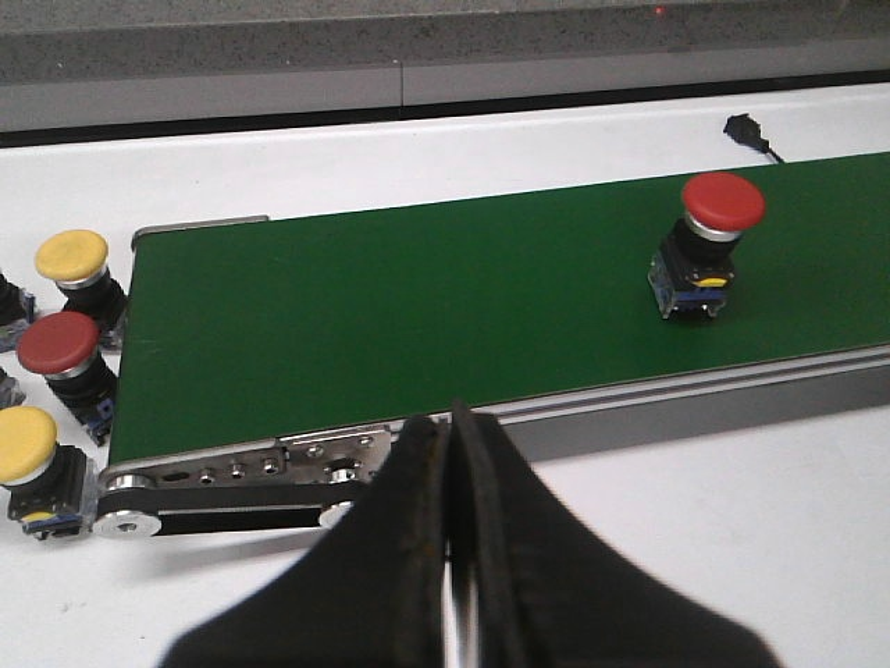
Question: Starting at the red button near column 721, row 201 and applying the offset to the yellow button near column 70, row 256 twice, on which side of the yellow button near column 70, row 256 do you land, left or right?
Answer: left

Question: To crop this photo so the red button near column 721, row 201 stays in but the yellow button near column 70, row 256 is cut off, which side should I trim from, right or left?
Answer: left

